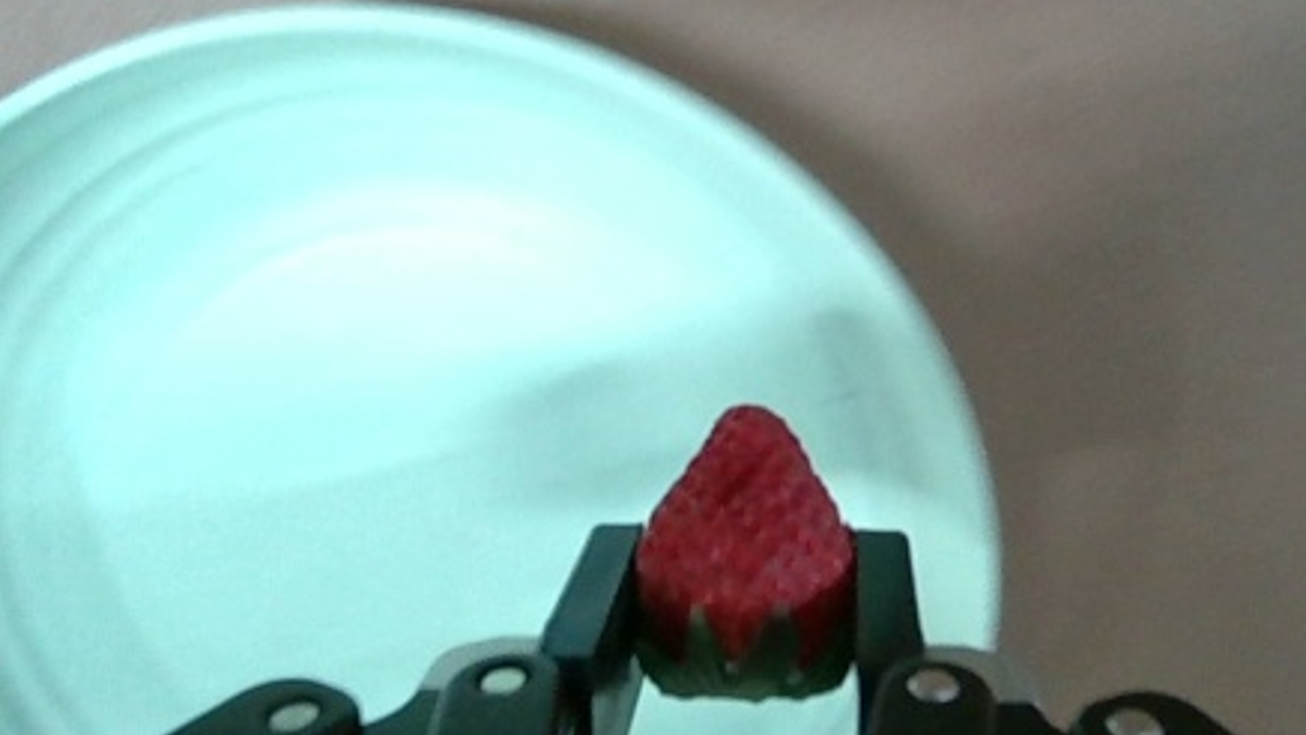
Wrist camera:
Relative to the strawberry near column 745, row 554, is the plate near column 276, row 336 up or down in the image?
Up
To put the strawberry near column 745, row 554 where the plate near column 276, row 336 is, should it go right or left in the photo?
Left
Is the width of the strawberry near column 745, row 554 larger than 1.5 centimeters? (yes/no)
Yes
